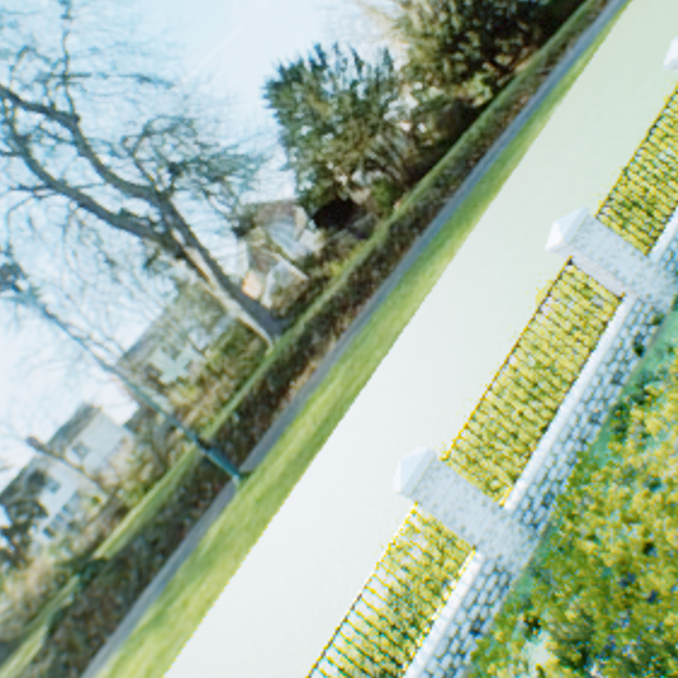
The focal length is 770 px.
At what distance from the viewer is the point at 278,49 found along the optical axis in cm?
6241

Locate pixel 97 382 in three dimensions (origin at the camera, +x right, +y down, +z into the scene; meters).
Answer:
(-20.42, 3.09, 68.07)

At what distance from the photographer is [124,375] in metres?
68.6

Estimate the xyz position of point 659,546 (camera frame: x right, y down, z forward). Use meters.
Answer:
(3.98, 2.44, 10.30)

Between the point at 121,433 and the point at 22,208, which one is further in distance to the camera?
the point at 121,433

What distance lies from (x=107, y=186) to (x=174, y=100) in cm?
937

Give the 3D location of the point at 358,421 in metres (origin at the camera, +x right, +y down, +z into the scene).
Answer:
(1.06, 3.97, 43.03)

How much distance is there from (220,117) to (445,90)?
19.6 m

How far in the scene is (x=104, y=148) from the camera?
6371 cm

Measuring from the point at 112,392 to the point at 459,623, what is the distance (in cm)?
5882

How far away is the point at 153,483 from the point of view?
69365mm

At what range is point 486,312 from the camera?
1187 inches

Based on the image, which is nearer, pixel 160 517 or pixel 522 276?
pixel 522 276

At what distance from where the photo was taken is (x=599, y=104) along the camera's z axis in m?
37.5

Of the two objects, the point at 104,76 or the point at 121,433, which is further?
the point at 121,433

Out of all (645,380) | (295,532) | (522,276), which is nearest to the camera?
(645,380)

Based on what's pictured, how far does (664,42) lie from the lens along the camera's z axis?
32.1 m

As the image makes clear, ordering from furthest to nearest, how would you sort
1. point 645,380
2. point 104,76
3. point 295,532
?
point 104,76, point 295,532, point 645,380

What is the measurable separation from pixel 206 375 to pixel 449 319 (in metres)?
36.9

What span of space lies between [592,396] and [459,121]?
54220 mm

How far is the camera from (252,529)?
7052 centimetres

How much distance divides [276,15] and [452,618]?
188ft

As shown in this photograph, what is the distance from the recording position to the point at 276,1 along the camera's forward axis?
60.6 metres
